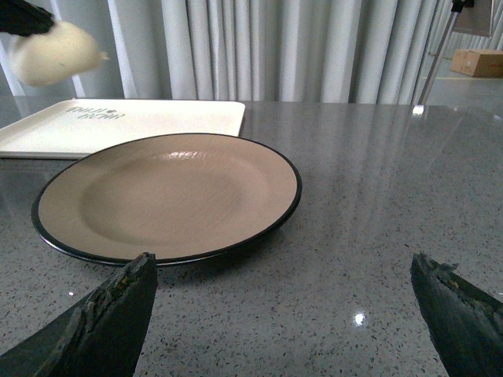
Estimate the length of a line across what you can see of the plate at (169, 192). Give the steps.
Actual size: about 21.3 cm
Opposite edges: (32, 218), (301, 181)
Size in pixels = sqrt((301 - 32)^2 + (218 - 181)^2) = 272 px
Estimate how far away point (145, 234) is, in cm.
26.3
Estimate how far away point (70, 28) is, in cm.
27.3
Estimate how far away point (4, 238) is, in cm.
28.4
